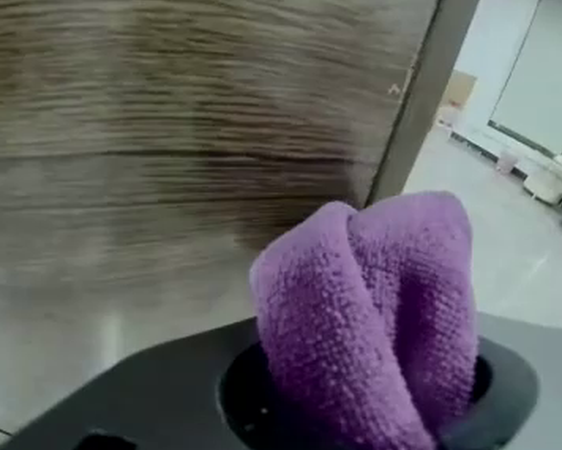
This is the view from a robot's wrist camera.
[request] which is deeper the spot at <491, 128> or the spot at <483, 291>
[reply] spot at <491, 128>
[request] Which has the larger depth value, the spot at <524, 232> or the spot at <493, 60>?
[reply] spot at <493, 60>
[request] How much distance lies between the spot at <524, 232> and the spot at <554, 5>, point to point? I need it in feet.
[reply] 10
